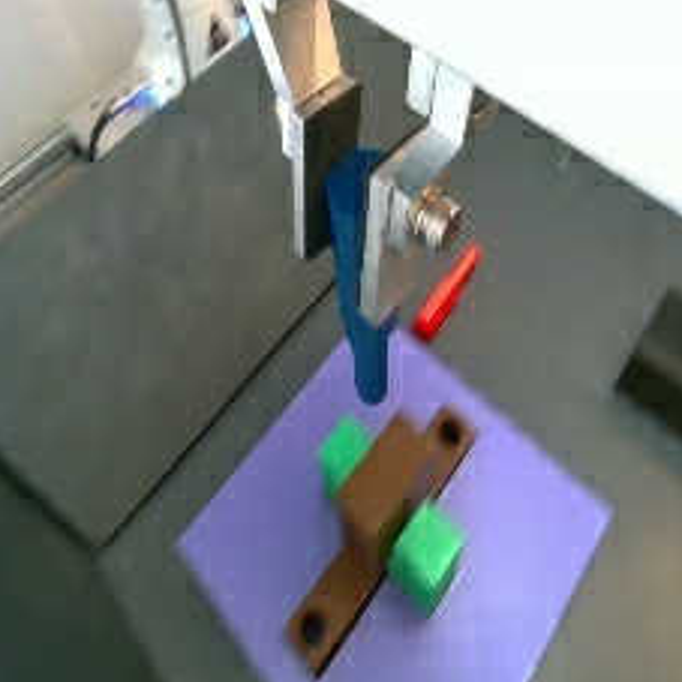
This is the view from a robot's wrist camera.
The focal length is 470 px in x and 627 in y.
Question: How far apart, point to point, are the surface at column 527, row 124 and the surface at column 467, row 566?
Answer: Somewhere around 470 mm.

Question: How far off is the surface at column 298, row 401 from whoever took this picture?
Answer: Roughly 403 mm.

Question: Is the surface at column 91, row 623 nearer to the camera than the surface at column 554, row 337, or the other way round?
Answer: The closer one is the surface at column 91, row 623.

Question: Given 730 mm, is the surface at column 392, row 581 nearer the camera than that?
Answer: Yes.

